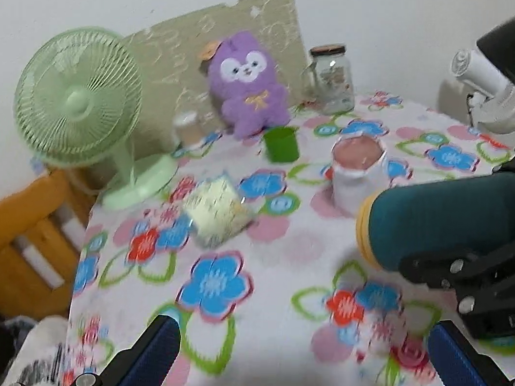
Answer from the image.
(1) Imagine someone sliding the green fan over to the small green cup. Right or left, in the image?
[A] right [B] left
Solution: A
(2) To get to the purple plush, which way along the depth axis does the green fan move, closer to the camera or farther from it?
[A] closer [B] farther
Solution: B
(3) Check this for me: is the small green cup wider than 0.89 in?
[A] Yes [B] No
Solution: A
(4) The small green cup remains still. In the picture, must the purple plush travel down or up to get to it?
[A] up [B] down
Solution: B
